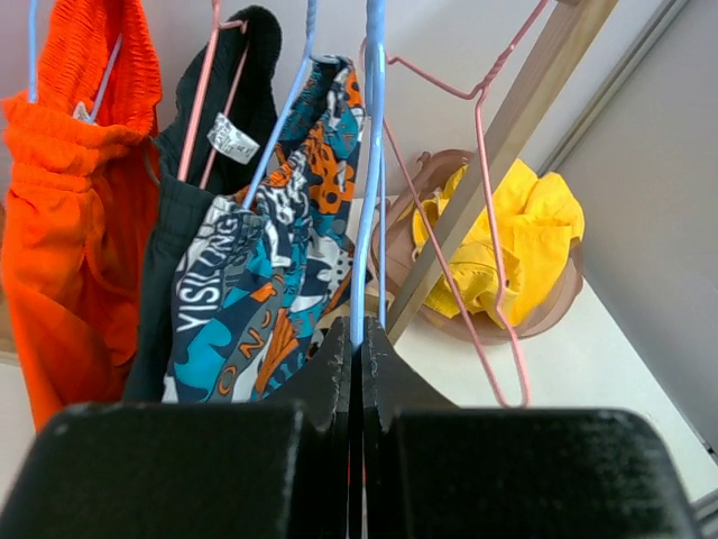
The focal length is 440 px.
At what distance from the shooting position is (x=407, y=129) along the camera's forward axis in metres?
0.80

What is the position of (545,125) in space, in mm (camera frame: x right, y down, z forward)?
(397, -311, 921)

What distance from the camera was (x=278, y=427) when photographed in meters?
0.03

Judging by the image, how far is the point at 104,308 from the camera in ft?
1.12

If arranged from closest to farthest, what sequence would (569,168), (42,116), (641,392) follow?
(42,116) → (641,392) → (569,168)

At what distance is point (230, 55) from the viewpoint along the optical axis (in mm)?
394

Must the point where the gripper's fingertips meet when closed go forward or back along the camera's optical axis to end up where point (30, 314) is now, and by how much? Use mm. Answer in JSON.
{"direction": "forward", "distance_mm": 97}

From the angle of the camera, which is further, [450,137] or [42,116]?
[450,137]

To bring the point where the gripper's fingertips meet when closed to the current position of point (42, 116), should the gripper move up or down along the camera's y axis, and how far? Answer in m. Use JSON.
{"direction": "up", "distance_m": 0.105}

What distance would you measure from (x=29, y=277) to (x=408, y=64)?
60.4 cm

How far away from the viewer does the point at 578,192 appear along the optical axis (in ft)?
3.26

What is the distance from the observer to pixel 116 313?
34.8 cm

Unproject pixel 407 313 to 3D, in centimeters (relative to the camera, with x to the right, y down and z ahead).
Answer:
(5.6, 5.1, 51.1)

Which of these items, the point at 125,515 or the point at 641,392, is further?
the point at 641,392

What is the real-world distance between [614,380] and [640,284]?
0.22m

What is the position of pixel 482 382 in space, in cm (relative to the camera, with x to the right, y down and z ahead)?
(20.4, 18.7, 71.9)

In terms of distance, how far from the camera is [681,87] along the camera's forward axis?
0.76m

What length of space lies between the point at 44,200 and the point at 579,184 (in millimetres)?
1026

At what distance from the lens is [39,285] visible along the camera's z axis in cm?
25.1

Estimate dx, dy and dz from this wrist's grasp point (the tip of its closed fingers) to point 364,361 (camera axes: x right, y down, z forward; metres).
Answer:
(0.003, 0.004, -0.048)

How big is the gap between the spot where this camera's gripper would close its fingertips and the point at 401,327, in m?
0.39

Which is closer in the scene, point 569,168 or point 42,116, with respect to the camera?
point 42,116

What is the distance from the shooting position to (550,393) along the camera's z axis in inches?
29.25

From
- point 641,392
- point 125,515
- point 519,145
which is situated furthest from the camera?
point 641,392

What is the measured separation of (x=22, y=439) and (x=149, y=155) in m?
0.38

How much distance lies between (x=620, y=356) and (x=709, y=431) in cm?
20.6

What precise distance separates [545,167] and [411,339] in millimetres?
604
